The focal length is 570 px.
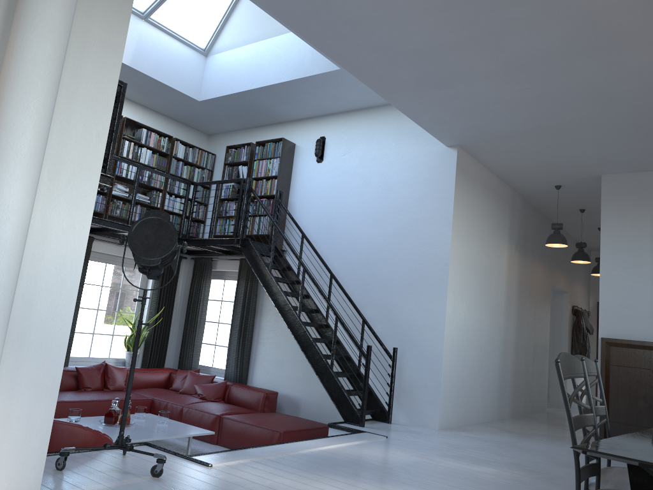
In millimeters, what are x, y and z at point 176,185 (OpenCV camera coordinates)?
(-2351, -579, 8847)

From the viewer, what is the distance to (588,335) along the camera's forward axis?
445 inches

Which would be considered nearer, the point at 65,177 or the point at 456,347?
the point at 65,177

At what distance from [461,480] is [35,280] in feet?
10.2

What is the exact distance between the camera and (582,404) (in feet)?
7.48

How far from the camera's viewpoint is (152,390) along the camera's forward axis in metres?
7.81

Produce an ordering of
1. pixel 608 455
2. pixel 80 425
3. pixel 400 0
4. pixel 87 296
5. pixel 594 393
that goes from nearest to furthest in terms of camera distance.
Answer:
pixel 608 455, pixel 80 425, pixel 400 0, pixel 87 296, pixel 594 393

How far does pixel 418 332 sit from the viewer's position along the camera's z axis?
262 inches

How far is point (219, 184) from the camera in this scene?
793 centimetres

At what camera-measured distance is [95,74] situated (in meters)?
3.05

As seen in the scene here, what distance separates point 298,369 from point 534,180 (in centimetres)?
418

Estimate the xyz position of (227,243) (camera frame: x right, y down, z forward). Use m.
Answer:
(-1.32, 0.28, 7.55)

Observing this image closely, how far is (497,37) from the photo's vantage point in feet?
14.4

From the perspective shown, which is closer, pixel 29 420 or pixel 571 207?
pixel 29 420

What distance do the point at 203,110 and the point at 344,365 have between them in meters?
4.39

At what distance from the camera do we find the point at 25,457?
271cm

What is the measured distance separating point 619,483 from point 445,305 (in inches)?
162

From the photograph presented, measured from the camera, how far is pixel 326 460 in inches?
164

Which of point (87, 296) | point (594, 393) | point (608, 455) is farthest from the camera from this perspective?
point (594, 393)

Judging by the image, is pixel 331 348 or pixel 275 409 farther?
pixel 275 409

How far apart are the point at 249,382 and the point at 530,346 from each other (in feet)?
14.6

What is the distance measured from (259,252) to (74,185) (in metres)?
4.42

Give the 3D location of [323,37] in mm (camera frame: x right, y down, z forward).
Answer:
(-24, -1533, 4701)
